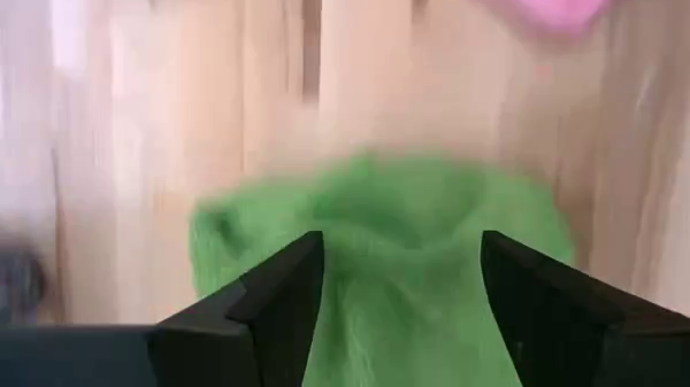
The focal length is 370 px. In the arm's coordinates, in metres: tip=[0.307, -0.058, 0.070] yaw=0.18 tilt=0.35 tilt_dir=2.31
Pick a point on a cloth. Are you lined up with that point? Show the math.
Cloth: pixel (391, 238)
Spot straight below the gripper: (422, 214)
Offset right in the image: about -0.015 m
Offset up in the image: about -0.011 m
Image right, in the arm's axes = (cos(yaw), sin(yaw)) = (cos(0.18), sin(0.18)) = (0.984, 0.179)
Image up, in the arm's axes = (-sin(yaw), cos(yaw)) = (-0.179, 0.984)
Move = offset right * image right + offset up * image up = -0.015 * (0.984, 0.179) + (-0.011) * (-0.179, 0.984) = (-0.013, -0.014) m
Target = tip + move = (0.307, -0.058) + (-0.013, -0.014) = (0.294, -0.072) m
Length of the move = sqrt((-0.013)^2 + (-0.014)^2) = 0.019 m
Lined up (within 0.02 m)? 0.019 < 0.02, so yes
